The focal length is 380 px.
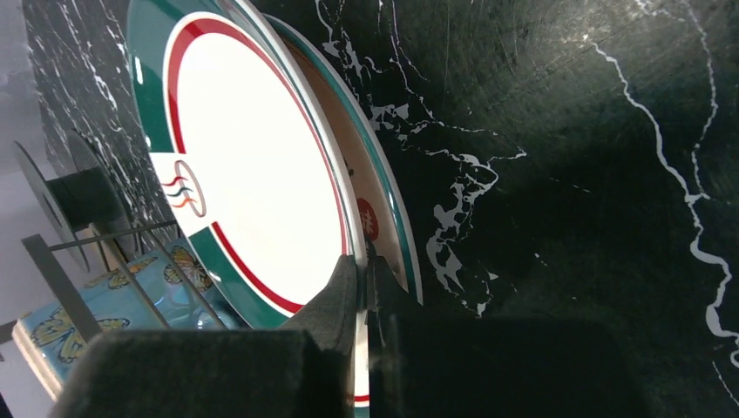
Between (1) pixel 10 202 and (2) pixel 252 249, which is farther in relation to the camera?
(1) pixel 10 202

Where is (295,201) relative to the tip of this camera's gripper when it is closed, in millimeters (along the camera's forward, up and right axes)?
(50, 24, -31)

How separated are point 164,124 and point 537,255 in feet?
0.719

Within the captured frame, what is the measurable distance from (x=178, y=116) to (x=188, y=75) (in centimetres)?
3.3

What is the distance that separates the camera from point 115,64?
0.327 meters

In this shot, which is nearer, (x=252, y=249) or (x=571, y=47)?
(x=571, y=47)

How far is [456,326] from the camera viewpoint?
33 millimetres

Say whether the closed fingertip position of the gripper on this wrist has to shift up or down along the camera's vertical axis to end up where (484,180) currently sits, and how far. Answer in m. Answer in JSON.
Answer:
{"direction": "up", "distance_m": 0.029}

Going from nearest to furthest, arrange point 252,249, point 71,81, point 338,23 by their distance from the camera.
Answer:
point 338,23
point 252,249
point 71,81

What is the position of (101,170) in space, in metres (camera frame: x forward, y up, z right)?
(0.505, 0.058, -0.363)

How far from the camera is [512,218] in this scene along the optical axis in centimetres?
13.5

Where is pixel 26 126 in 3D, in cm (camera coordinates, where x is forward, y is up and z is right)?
(67.0, 15.5, -61.6)

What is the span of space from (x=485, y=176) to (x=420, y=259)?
0.181 ft

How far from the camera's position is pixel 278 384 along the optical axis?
1.19 inches

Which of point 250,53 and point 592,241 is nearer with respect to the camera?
point 592,241

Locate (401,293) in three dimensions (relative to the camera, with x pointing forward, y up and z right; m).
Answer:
(0.099, -0.021, 0.008)

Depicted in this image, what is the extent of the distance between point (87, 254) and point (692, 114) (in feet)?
2.061

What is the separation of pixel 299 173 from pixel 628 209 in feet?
0.449

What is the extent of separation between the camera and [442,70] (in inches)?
5.14

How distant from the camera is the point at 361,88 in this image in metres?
0.157

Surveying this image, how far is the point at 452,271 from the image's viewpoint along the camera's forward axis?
6.50 inches

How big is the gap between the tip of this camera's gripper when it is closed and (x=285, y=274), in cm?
9.3

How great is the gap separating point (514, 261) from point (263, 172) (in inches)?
5.31

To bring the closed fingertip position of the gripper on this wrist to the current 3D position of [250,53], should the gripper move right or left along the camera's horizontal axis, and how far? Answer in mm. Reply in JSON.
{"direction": "left", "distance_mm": 44}

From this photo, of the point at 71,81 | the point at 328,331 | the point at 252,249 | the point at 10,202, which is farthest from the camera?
the point at 10,202

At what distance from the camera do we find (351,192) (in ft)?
0.393

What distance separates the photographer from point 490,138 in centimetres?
12.9
